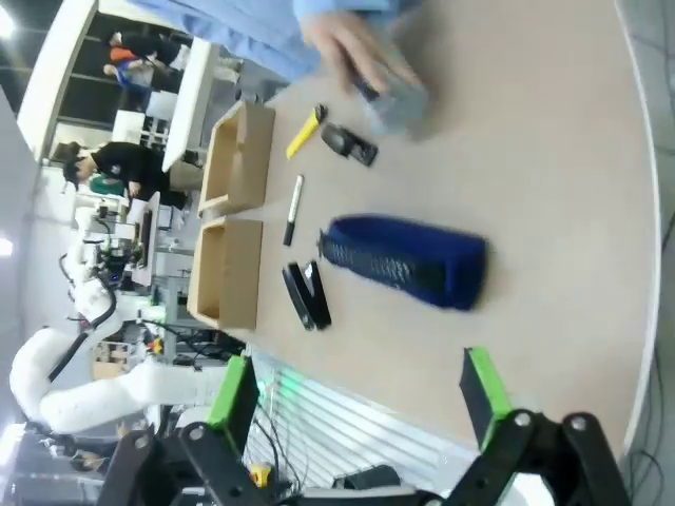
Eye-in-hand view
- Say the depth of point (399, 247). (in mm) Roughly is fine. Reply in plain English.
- It's 395 mm away.
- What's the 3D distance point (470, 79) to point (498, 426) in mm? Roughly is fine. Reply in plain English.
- I'd say 429 mm.
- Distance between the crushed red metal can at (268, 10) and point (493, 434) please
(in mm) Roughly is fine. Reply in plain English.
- No crushed red metal can in view, so I can't say.
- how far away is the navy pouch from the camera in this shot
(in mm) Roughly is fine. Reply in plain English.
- Roughly 355 mm.
